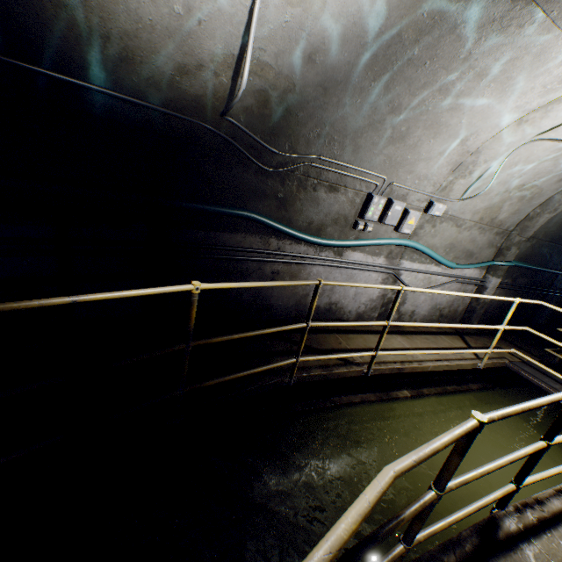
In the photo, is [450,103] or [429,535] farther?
[450,103]

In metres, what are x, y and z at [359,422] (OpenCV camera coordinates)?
(1.17, 2.11, 4.18)

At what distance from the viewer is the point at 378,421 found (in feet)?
14.3

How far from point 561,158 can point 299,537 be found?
6.23 metres

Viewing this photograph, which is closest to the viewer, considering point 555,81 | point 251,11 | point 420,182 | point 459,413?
point 251,11

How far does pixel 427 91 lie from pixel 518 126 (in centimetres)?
156

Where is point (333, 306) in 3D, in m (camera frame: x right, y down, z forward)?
(0.94, 0.47, 5.07)

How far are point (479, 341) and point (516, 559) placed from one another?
4.62 m

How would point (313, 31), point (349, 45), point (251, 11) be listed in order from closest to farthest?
point (251, 11), point (313, 31), point (349, 45)

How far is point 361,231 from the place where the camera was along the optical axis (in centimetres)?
461

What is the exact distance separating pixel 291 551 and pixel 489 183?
538 centimetres

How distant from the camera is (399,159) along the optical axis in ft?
13.1

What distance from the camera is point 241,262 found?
12.8 ft

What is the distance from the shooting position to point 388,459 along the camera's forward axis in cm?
375

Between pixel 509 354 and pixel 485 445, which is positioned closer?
pixel 485 445

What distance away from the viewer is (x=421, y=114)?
3.46 metres

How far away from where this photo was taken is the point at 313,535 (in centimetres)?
272

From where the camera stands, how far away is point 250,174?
3.39 m

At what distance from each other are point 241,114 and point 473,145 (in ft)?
10.9

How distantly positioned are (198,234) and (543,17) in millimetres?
3719

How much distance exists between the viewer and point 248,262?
157 inches

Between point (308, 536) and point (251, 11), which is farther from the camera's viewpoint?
point (308, 536)

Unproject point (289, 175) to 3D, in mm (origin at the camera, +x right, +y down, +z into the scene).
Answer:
(109, -1383, 3674)
